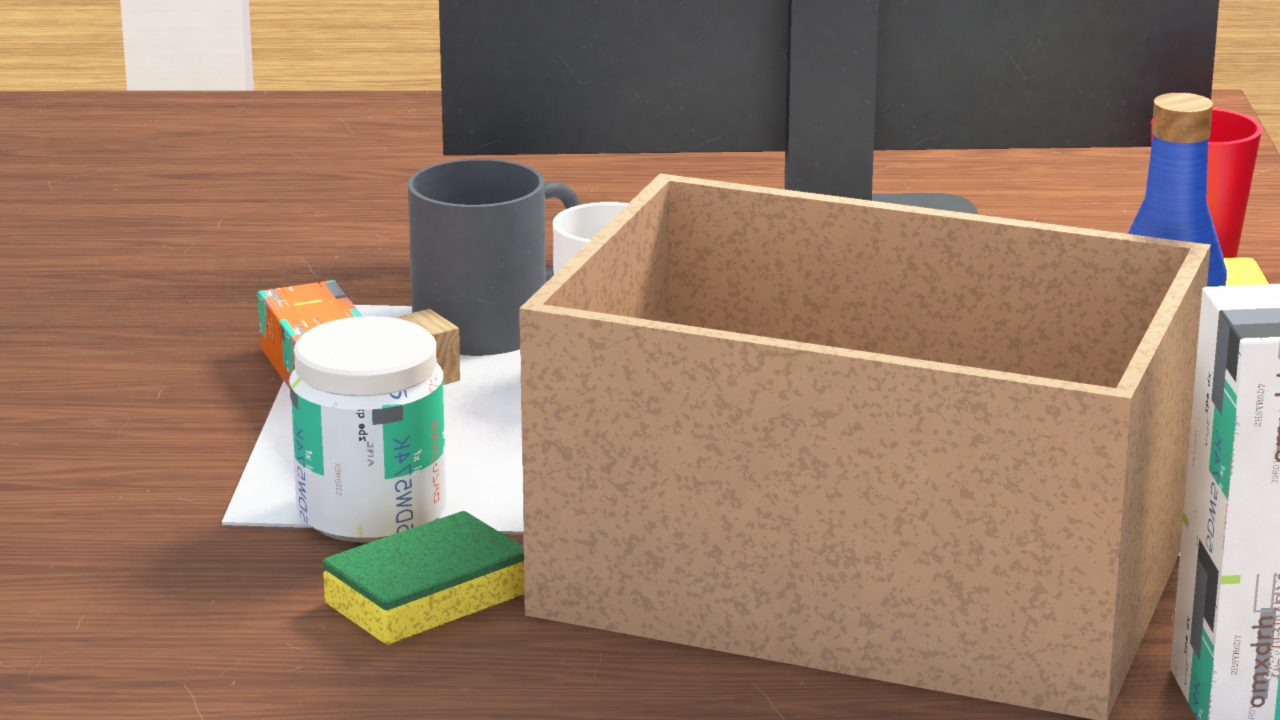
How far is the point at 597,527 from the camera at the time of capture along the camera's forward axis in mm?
1457

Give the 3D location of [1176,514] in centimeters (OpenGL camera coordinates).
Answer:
(27.9, -8.0, -152.3)

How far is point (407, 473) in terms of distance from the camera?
5.088 ft

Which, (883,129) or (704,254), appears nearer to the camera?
(704,254)

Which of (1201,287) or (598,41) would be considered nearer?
(1201,287)

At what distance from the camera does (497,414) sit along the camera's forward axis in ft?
5.62

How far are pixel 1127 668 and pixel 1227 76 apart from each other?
12.336 feet

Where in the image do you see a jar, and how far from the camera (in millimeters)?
(367,428), 1532 millimeters

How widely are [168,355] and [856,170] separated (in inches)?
17.96

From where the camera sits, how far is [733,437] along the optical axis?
141.0 centimetres

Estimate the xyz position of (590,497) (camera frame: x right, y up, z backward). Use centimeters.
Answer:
(-2.5, -6.8, -145.2)

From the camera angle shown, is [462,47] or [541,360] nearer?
[541,360]

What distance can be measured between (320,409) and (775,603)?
0.885ft

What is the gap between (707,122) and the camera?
190.5 centimetres

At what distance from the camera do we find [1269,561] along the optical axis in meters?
1.35

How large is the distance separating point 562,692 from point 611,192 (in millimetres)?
685

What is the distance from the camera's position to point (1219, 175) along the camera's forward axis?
6.049 ft

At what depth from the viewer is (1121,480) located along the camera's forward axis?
134.6 centimetres

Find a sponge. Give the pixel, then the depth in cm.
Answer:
(424, 576), 148.0 cm
